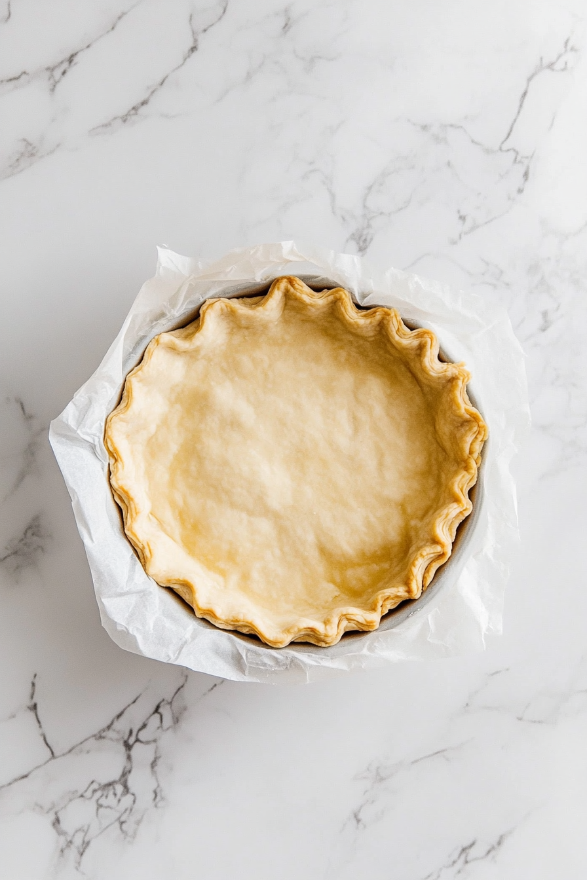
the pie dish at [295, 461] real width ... 23.9 centimeters
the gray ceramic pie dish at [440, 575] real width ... 22.8 centimeters
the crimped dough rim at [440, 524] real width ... 22.6 centimeters
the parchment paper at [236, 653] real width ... 29.6 centimeters
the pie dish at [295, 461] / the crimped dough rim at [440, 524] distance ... 10.4 centimeters
